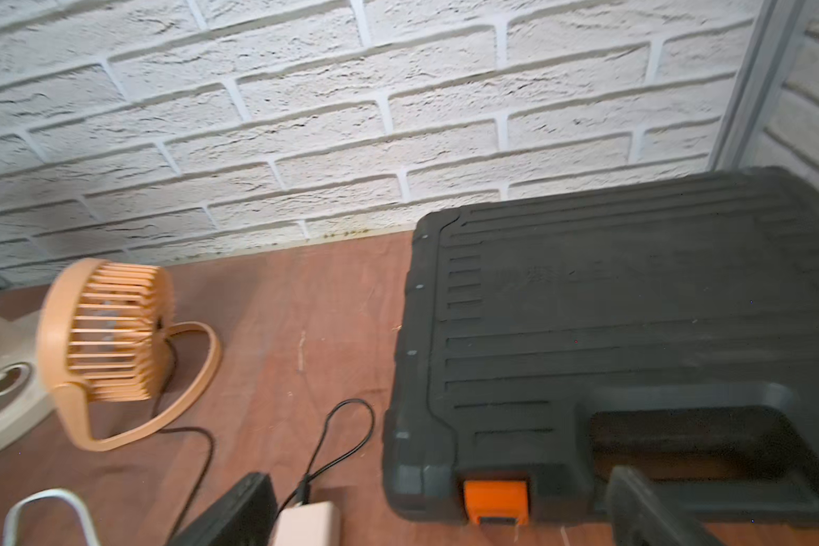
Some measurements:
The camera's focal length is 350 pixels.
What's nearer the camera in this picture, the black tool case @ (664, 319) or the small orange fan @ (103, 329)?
the black tool case
